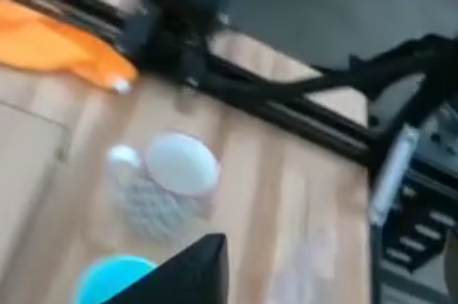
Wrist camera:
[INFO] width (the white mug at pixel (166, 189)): 112 millimeters.
